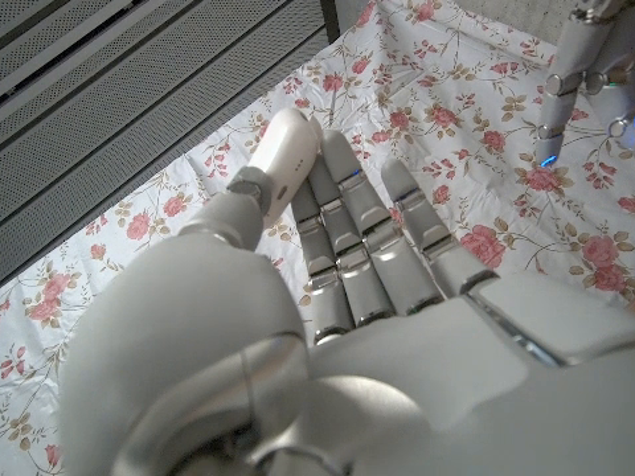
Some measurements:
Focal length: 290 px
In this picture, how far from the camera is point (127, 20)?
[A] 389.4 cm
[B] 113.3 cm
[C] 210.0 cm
[B] 113.3 cm
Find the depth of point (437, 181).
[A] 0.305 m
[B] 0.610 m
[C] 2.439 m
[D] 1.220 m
[B] 0.610 m
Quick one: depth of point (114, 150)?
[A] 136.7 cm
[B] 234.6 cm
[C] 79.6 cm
[A] 136.7 cm
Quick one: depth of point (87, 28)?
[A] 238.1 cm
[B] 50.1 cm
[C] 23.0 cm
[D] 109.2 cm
[D] 109.2 cm
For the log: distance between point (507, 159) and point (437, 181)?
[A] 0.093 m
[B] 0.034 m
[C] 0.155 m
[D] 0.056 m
[C] 0.155 m
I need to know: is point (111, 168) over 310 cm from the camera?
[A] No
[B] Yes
[A] No
